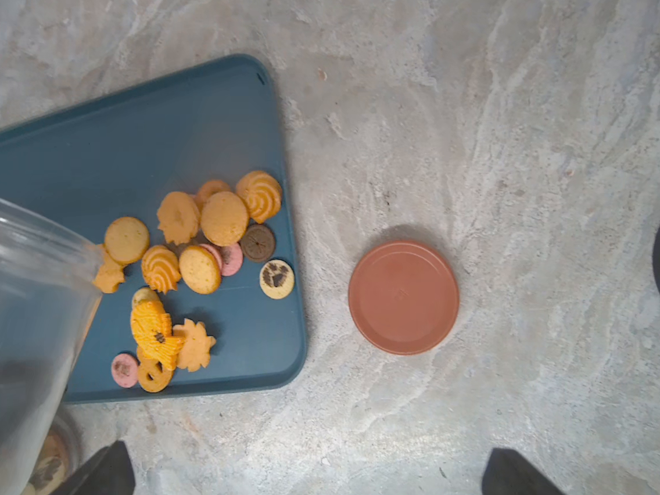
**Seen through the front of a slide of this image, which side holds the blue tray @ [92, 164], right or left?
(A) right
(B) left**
B

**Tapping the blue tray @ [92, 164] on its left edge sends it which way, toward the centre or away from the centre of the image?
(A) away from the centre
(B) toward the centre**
B

